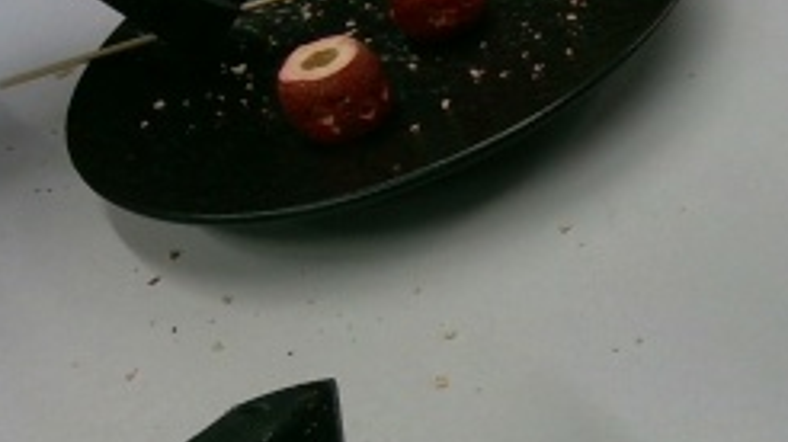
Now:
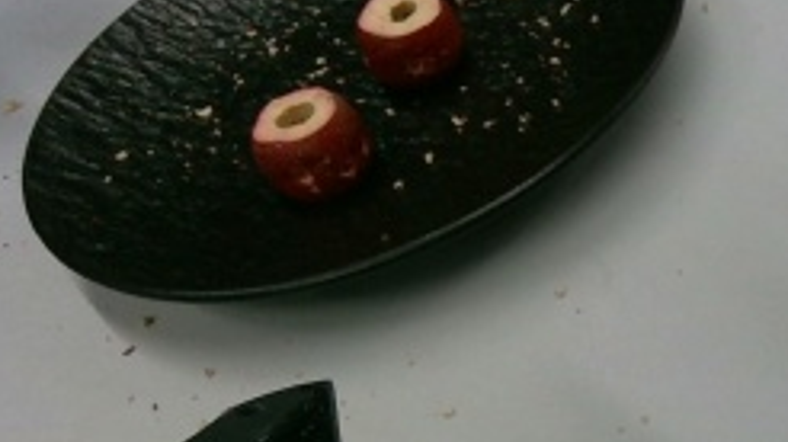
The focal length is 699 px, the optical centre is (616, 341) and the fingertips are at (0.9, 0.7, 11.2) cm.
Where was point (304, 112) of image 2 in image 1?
[328, 56]
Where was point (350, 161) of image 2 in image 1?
[370, 103]
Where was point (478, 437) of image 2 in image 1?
[478, 355]
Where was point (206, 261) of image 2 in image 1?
[228, 191]
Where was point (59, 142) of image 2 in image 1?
[102, 91]
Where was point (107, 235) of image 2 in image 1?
[139, 171]
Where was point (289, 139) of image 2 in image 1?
[312, 78]
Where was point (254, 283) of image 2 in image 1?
[271, 207]
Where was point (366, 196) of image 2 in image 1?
[384, 139]
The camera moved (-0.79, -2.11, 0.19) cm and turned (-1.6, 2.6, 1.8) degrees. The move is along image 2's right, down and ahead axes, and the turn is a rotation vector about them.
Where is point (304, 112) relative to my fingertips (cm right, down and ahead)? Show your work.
Match in image 1: (328, 56)
Lens distortion: small
Corrected for the turn = (328, 56) rotated by (1.6, -2.6, -1.8) degrees = (277, 37)
Disparity in y = 37 − 112 = -75 px
Pixels from centre = 37 − 341 = -304 px
Depth = (focal length × move down − pixels from centre × move ahead) / disparity = (699 × (-2.11) − (-304) × 0.19) / (-75) = (-1474.89 − (-57.76)) / (-75) = -1417.13 / (-75) = 18.9 cm
Right of the camera = (x − centre x) × depth / focal length = (304 − 616) × 18.9 / 699 = -8.4 cm
Down from the camera = (y − centre y) × depth / focal length = (112 − 341) × 18.9 / 699 = -6.2 cm
From the fingertips = (right, down, depth) − fingertips = (-8.4, -6.2, 18.9) − (0.9, 0.7, 11.2) = (-9.3, -6.9, 7.7) cm
Would the fingertips close on that exact spot? no
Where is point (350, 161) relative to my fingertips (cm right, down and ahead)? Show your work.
Match in image 1: (370, 103)
Lens distortion: small
Corrected for the turn = (370, 103) rotated by (1.6, -2.6, -1.8) degrees = (323, 85)
Disparity in y = 85 − 161 = -76 px
Pixels from centre = 85 − 341 = -256 px
Depth = (focal length × move down − pixels from centre × move ahead) / disparity = (699 × (-2.11) − (-256) × 0.19) / (-76) = (-1474.89 − (-48.64)) / (-76) = -1426.25 / (-76) = 18.8 cm
Right of the camera = (x − centre x) × depth / focal length = (350 − 616) × 18.8 / 699 = -7.2 cm
Down from the camera = (y − centre y) × depth / focal length = (161 − 341) × 18.8 / 699 = -4.8 cm
From the fingertips = (right, down, depth) − fingertips = (-7.2, -4.8, 18.8) − (0.9, 0.7, 11.2) = (-8.1, -5.5, 7.6) cm
Would the fingertips close on that exact spot? no
